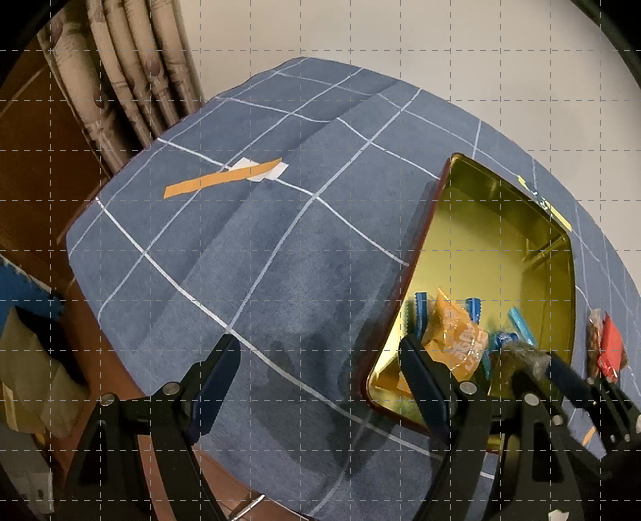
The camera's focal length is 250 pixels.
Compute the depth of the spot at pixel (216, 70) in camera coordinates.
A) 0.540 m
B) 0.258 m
A)
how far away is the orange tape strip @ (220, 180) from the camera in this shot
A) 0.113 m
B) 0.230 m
B)
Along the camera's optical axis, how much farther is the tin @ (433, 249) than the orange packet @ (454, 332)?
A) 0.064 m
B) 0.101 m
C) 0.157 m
A)
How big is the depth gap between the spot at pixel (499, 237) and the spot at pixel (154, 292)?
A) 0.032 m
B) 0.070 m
A)
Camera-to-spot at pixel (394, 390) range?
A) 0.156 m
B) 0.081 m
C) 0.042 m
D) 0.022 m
A)
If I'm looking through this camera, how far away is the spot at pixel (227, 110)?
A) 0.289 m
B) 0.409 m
A)
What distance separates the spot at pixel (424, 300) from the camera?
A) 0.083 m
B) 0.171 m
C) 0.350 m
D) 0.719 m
B)
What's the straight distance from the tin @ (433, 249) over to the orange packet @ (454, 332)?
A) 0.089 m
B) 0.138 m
A)
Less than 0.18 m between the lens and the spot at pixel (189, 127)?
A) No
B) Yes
A)
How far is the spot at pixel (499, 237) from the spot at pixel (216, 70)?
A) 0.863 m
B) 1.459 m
A)
